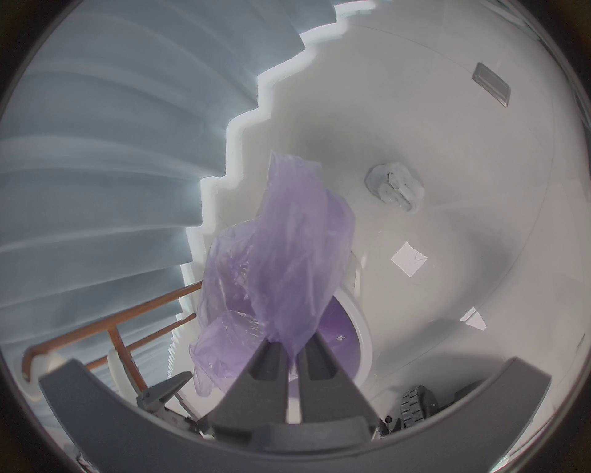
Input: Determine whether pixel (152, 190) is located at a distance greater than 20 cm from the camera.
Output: yes
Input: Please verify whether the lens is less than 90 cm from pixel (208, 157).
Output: yes
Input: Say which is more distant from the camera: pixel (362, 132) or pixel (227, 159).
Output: pixel (227, 159)
